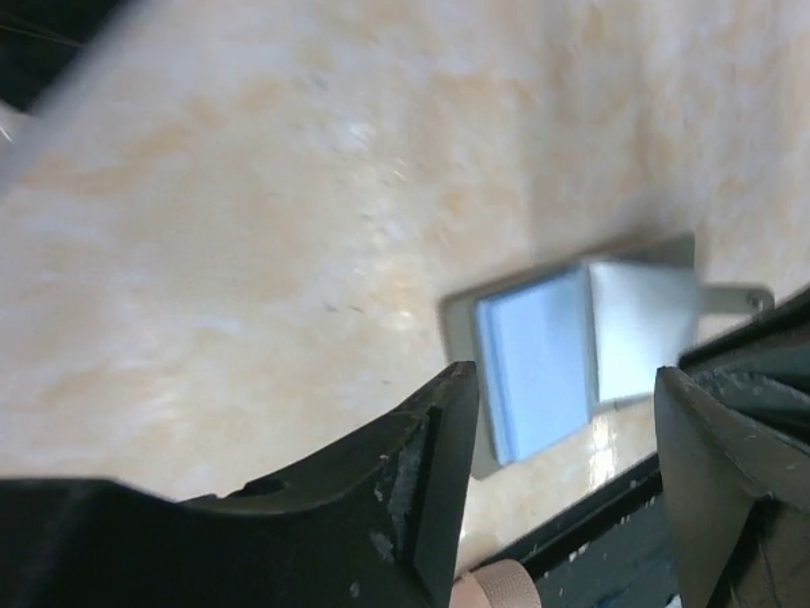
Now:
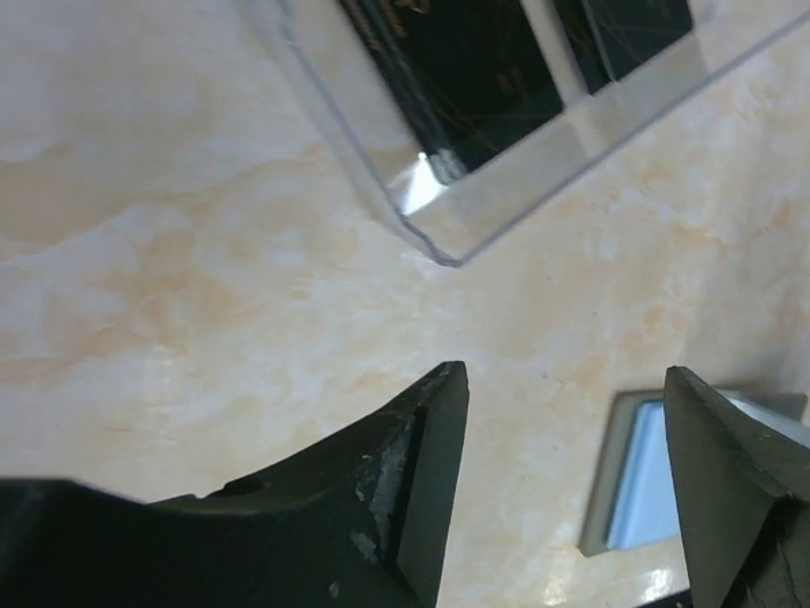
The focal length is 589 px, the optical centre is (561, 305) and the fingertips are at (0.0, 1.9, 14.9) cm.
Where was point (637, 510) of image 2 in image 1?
[518, 418]
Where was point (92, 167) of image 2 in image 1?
out of view
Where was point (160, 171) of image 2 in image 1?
out of view
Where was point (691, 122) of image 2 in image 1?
out of view
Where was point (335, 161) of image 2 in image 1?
out of view
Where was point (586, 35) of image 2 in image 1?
out of view
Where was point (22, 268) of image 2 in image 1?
out of view
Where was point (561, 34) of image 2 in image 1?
out of view
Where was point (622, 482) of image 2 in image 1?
[488, 395]
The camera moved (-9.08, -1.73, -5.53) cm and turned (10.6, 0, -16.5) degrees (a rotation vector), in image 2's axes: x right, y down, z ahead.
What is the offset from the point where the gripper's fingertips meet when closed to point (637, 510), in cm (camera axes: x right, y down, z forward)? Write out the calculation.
Same point in image 1: (518, 418)
Lens distortion: small
With the camera's turn undone = (518, 418) rotated by (-10.6, 0, 16.5) degrees = (468, 517)
Shift in x = 468 - 637 = -169 px
Pixels from centre = 468 - 561 = -93 px
Depth = (focal length * move right - pixels from centre * move ahead) / shift = (589 * (-9.08) - (-93) * (-5.53)) / (-169) = (-5348.12 - 514.29) / (-169) = -5862.41 / (-169) = 34.7 cm
Right of the camera = (x - centre x) * depth / focal length = (637 - 561) * 34.7 / 589 = 4.5 cm
Down from the camera = (y - centre y) * depth / focal length = (510 - 305) * 34.7 / 589 = 12.1 cm
From the fingertips = (right, down, depth) - fingertips = (4.5, 12.1, 34.7) - (0.0, 1.9, 14.9) = (4.5, 10.2, 19.8) cm
If I closed now, would that point be between the fingertips? no
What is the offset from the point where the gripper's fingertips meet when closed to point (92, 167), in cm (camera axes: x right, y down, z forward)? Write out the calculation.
Same point in image 1: out of view, so can't triangulate
Depth: about 17.7 cm
Right of the camera: about -14.3 cm
Down from the camera: about -4.2 cm
From the fingertips = (right, down, depth) - fingertips = (-14.3, -4.2, 17.7) - (0.0, 1.9, 14.9) = (-14.3, -6.1, 2.8) cm
If I closed now, would that point be between the fingertips? no
